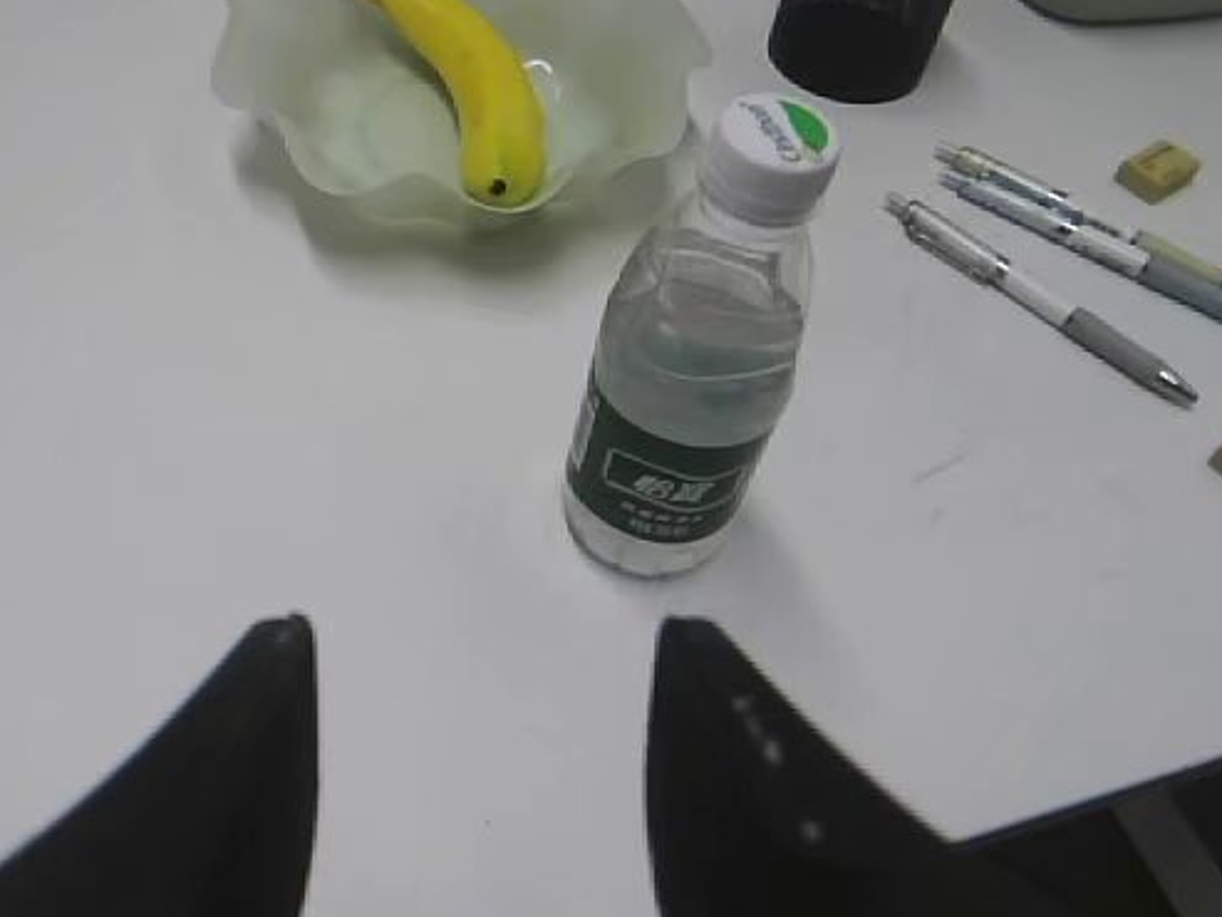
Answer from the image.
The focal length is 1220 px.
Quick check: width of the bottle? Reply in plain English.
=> The width across the bottle works out to 5.5cm.
